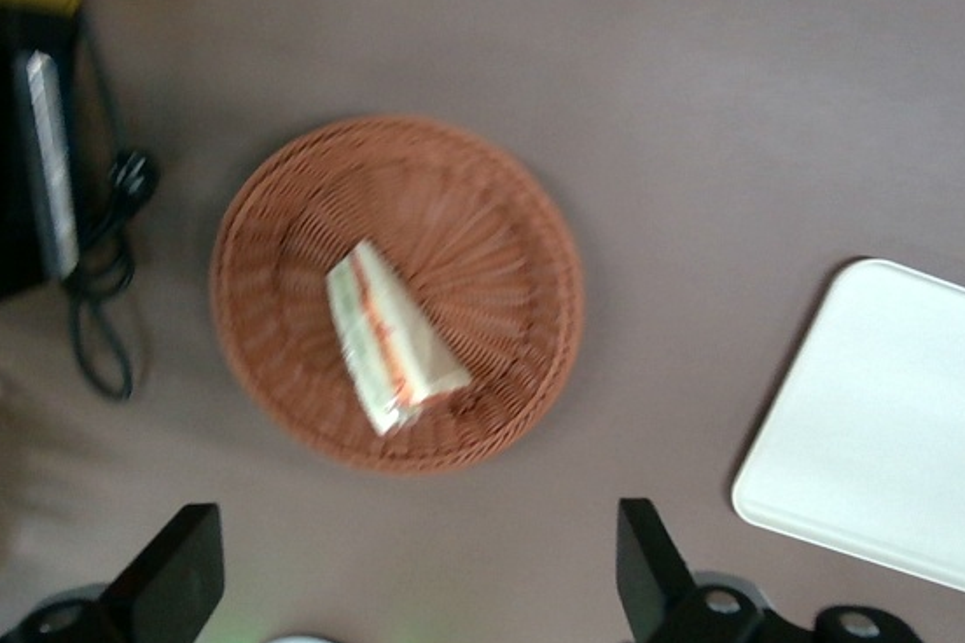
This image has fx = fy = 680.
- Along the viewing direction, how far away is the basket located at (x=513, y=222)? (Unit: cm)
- 54.4cm
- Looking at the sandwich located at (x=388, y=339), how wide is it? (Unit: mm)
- 70mm
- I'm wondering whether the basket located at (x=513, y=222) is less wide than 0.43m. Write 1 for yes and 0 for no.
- 1
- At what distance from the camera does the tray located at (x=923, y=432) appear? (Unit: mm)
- 598mm
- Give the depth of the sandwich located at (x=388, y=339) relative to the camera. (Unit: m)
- 0.500m
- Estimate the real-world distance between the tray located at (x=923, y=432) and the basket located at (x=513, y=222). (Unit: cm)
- 41.1cm
